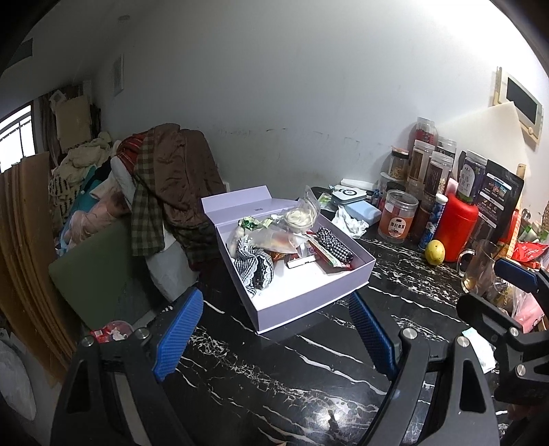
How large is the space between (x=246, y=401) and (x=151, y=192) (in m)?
0.70

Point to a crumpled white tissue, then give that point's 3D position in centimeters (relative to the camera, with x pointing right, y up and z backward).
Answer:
[349, 221], at (19.7, 2.7, -52.1)

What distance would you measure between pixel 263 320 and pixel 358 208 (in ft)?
1.33

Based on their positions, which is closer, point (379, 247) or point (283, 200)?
point (379, 247)

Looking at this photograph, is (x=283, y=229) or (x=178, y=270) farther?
(x=178, y=270)

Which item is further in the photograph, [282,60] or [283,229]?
[282,60]

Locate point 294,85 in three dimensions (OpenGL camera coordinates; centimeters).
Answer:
(7.2, 50.7, -60.1)

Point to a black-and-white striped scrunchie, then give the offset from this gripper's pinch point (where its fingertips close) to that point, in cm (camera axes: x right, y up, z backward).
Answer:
[256, 266], offset (-2.8, -1.9, -19.9)

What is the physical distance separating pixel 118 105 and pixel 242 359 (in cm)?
217.2

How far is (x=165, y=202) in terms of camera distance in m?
0.70

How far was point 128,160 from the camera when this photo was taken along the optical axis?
0.60m

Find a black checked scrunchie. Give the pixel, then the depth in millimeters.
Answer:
(335,245), 393 millimeters

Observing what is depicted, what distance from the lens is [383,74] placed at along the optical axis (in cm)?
43.4

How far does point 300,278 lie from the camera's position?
0.37 m

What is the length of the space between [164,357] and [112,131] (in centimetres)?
246.6

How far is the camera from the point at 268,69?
0.61m

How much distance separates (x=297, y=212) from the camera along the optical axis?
0.41 m

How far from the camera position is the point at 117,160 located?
566mm

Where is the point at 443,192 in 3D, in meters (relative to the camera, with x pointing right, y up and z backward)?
(0.401, 0.094, -0.372)

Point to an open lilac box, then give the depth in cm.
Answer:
[308,301], 29.2 cm

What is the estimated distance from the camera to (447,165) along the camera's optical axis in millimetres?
338
